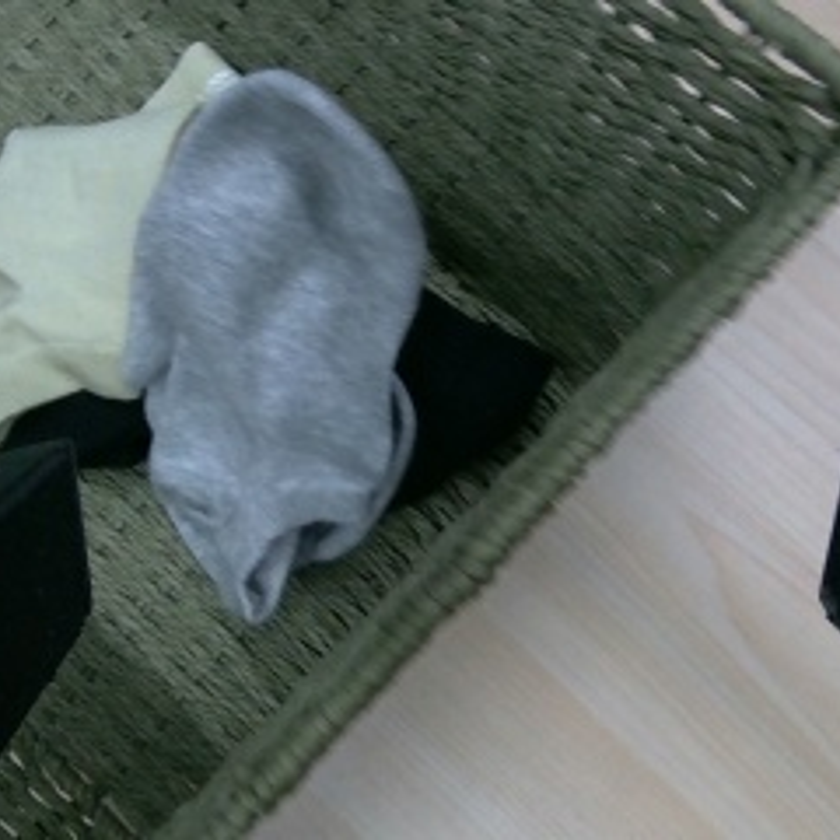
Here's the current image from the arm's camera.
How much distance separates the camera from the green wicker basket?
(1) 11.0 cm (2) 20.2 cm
2
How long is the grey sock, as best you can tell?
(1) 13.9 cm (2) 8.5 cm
1
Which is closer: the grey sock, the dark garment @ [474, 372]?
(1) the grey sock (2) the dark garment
1
